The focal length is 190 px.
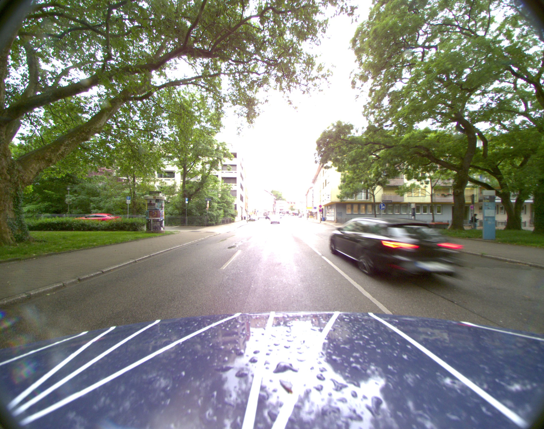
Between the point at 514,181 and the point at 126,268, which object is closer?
the point at 126,268

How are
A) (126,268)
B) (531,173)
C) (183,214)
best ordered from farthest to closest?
(183,214), (531,173), (126,268)

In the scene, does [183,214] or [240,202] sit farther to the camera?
[240,202]

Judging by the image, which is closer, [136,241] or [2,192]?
[2,192]

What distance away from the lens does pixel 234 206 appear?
40.5 meters

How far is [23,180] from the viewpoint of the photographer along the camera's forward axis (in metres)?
7.40

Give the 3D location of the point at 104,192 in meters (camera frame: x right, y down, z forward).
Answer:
(-24.17, -3.52, 27.45)

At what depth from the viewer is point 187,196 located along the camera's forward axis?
25.3 metres

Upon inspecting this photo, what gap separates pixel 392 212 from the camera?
35027mm

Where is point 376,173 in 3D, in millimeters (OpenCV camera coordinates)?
(12102, -5018, 22261)

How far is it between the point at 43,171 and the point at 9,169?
3.53 feet

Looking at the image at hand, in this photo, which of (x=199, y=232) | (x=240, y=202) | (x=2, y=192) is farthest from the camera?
(x=240, y=202)

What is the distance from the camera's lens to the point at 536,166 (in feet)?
33.0

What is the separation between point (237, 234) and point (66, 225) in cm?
1405

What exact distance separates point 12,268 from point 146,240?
5.87m

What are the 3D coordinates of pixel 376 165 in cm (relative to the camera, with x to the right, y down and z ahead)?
(1172, -579, 2156)

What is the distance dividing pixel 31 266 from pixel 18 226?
2919 millimetres

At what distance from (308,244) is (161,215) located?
1109cm

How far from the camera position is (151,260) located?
7.49 metres

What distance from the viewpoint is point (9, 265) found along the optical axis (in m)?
5.63

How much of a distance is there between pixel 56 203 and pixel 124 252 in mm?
27931

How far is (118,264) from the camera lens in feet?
21.5

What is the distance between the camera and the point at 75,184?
83.6 feet
